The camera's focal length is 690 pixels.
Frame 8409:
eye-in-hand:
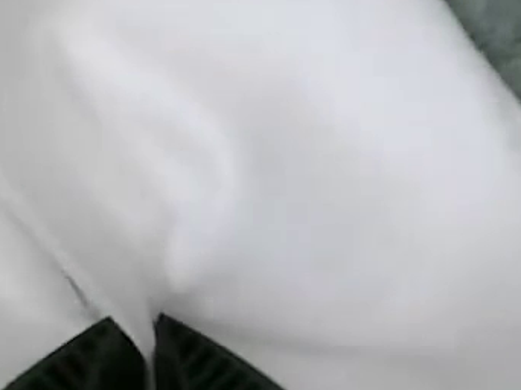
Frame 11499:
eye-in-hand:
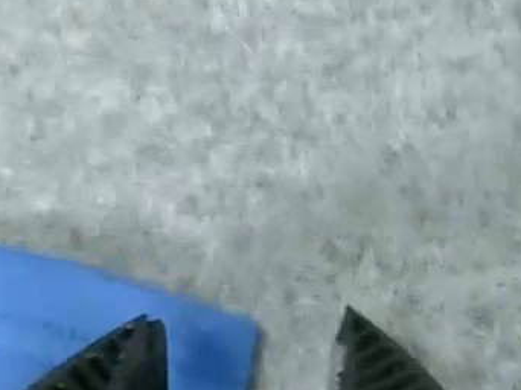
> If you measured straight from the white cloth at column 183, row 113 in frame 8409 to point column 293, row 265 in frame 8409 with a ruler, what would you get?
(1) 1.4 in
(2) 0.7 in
(1) 1.4 in
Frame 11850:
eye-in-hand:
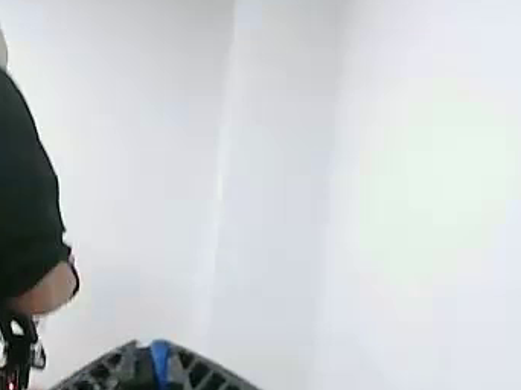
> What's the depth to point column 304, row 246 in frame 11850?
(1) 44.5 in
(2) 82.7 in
(1) 44.5 in
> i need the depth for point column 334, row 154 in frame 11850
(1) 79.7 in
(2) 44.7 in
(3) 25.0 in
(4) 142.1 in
(2) 44.7 in
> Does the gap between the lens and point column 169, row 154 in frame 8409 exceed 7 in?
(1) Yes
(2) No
(2) No
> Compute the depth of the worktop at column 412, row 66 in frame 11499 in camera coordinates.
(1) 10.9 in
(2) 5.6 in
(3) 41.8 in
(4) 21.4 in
(2) 5.6 in
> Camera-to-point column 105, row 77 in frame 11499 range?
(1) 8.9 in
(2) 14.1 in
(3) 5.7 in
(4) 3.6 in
(3) 5.7 in
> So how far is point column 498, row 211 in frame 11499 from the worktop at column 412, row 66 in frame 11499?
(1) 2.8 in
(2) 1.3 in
(2) 1.3 in
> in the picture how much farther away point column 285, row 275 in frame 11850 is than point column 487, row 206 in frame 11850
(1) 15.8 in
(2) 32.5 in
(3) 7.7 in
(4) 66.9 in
(1) 15.8 in
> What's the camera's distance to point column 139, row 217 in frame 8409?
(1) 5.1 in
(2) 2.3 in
(1) 5.1 in
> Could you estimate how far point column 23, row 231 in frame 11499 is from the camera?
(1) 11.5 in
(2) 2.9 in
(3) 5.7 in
(3) 5.7 in
